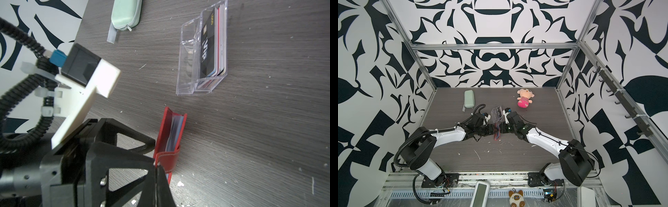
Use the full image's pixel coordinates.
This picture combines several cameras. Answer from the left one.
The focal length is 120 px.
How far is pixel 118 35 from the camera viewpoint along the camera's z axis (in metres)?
0.36

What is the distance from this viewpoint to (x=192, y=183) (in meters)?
0.18

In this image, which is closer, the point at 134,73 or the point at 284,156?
the point at 284,156

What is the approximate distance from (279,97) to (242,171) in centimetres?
10.4

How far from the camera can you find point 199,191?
0.17 metres

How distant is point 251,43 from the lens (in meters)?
0.18

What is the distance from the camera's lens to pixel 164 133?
6.42 inches

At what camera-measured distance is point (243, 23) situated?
7.53 inches

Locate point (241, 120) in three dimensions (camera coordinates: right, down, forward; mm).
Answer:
(121, 21, 167)

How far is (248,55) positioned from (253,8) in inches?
3.02

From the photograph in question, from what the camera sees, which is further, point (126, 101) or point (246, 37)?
point (126, 101)

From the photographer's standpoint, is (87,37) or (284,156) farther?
(87,37)

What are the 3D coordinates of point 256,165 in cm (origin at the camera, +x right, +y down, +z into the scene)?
(12.9, 7.5, 15.0)

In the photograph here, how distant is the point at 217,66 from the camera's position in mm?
135

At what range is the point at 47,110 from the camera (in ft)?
0.34

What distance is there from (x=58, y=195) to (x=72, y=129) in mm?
51

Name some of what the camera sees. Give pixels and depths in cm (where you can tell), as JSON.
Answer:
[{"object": "mixed-colour plastic credit cards", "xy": [209, 48], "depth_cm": 15.0}, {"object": "clear acrylic box", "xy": [187, 59]}]

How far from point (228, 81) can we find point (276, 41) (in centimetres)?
7.8
